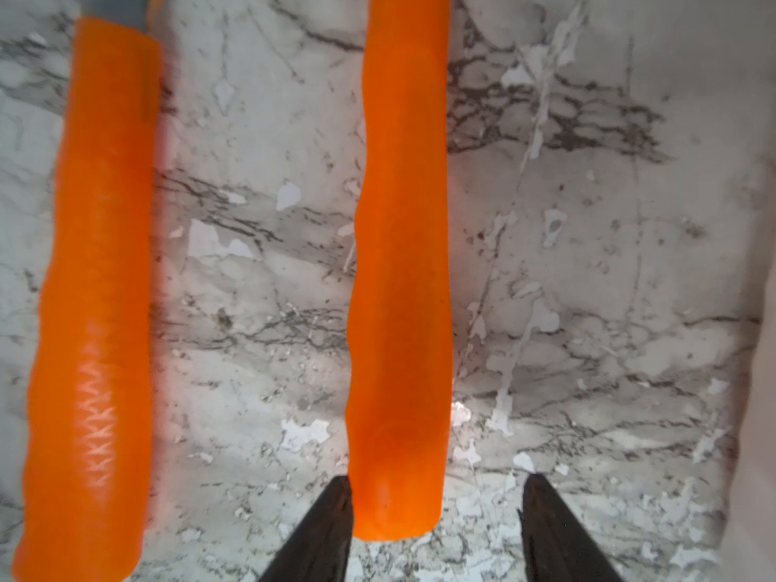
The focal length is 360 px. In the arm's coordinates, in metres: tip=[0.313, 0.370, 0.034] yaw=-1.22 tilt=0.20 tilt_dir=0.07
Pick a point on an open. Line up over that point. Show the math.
Open: pixel (92, 309)
Spot straight below the gripper: (430, 498)
Offset right in the image ≈ -0.081 m
Offset up in the image ≈ 0.048 m
Image right, in the arm's axes = (cos(yaw), sin(yaw)) = (cos(-1.22), sin(-1.22)) = (0.344, -0.939)
Image up, in the arm's axes = (-sin(yaw), cos(yaw)) = (0.939, 0.344)
Move = offset right × image right + offset up × image up = -0.081 × (0.344, -0.939) + 0.048 × (0.939, 0.344) = (0.017, 0.093) m
Goal = tip + move = (0.313, 0.370) + (0.017, 0.093) = (0.330, 0.463) m
Distance to move = √(0.017² + 0.093²) = 0.095 m
Lined up already (within 0.02 m)? 0.095 ≥ 0.02, so no
